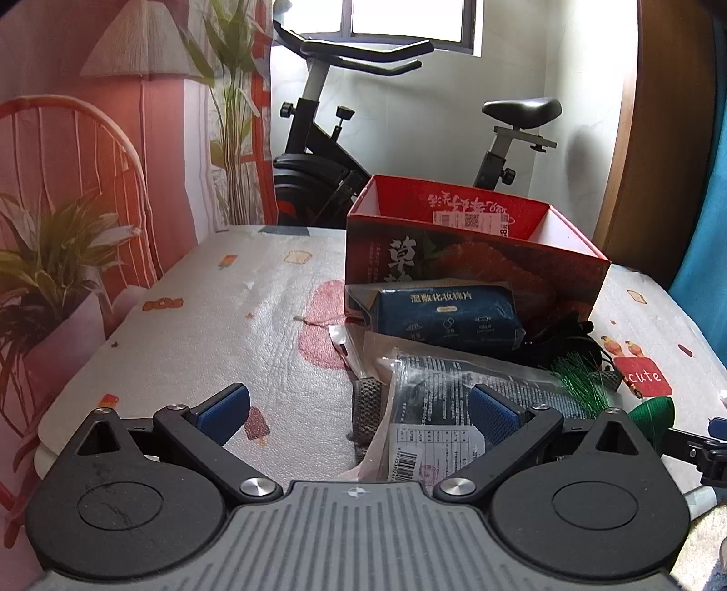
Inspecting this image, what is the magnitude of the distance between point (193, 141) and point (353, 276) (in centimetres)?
39.9

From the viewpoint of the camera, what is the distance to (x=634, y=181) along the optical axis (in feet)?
1.834

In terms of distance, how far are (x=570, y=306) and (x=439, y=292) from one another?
17.4 centimetres

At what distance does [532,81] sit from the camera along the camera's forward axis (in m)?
0.941

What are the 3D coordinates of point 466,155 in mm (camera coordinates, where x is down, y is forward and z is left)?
(-562, 1144, -409)

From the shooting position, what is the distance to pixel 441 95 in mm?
1037

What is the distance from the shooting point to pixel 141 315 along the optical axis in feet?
1.268

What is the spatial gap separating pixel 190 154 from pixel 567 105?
1.089 meters

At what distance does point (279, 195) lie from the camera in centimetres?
100.9

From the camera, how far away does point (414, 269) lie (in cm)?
35.7

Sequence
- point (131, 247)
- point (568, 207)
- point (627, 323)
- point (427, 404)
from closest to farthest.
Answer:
point (427, 404), point (131, 247), point (627, 323), point (568, 207)

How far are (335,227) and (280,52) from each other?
29.43 inches

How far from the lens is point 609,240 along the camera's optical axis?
656 millimetres

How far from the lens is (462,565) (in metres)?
0.038

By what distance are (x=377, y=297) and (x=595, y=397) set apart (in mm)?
235

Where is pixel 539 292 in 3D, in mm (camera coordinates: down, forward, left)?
(-14, 340, -202)

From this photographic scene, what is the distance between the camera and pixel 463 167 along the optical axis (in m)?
1.171

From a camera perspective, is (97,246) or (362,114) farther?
(362,114)

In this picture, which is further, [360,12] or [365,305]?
[360,12]

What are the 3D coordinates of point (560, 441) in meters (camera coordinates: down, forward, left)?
(0.040, 0.081, -0.059)

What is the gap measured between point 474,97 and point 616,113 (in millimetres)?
592

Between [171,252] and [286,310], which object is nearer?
[286,310]

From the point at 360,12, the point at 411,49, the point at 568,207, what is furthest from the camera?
the point at 360,12
